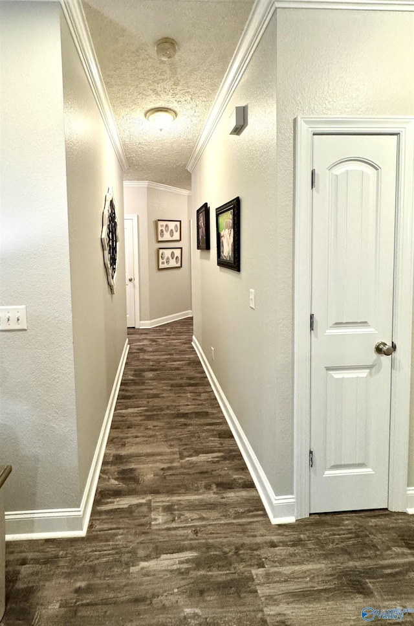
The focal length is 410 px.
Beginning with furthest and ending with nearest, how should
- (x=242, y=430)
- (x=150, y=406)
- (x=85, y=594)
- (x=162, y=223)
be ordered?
(x=162, y=223), (x=150, y=406), (x=242, y=430), (x=85, y=594)

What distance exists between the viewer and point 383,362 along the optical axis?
84.0 inches

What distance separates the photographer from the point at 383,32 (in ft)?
6.41

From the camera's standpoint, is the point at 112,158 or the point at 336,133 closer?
the point at 336,133

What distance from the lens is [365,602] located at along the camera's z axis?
63.7 inches

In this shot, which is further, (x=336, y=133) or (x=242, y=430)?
(x=242, y=430)

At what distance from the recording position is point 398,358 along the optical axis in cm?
212

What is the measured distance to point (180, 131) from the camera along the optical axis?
4109 mm

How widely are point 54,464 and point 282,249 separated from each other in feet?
5.10

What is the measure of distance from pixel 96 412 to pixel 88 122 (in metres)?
1.88

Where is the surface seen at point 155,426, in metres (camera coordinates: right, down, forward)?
(-0.42, 0.93, 3.34)

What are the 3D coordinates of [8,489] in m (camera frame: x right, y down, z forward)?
(-0.99, 0.87, 2.02)

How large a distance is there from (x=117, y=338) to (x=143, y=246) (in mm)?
3336

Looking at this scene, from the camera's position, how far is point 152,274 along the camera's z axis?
24.9 feet

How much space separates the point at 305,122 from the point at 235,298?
140cm

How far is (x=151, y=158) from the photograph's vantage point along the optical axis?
17.6 feet

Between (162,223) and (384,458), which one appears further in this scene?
(162,223)

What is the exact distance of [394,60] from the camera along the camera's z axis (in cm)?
198

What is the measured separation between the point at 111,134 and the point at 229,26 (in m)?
2.08

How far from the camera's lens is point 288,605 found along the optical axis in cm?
161

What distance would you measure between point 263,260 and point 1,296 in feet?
4.37

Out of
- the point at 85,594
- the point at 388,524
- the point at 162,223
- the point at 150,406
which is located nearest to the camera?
the point at 85,594

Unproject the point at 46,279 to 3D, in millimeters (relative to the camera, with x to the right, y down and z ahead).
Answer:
(-759, -156, 1926)
